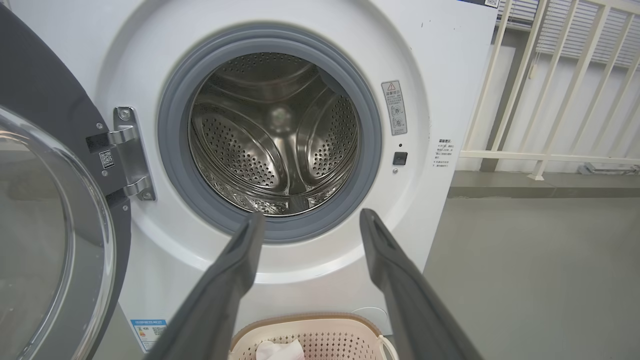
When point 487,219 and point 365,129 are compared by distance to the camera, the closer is point 365,129.
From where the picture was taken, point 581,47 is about 125.0 centimeters away.
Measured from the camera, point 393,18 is 29.1 centimeters away.
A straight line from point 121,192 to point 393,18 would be 42.4 centimeters long.
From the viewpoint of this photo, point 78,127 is 25.6 centimeters away.
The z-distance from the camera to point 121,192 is 32.9 centimeters.
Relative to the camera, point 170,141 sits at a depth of 35.2 centimeters.
